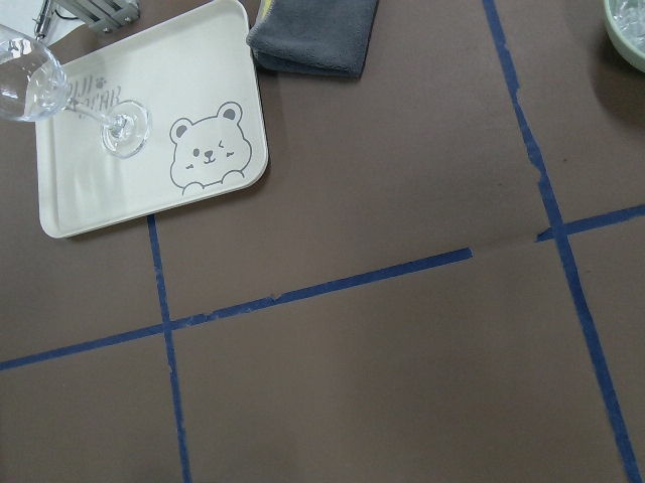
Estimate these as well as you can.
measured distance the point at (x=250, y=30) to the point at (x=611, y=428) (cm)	48.3
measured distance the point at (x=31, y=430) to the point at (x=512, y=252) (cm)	56.6
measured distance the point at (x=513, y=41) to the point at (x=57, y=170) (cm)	53.7
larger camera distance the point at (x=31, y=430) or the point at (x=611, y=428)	point at (x=31, y=430)
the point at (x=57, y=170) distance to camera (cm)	58.2
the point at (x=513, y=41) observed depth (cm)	42.0
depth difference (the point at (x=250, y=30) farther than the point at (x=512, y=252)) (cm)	8.2
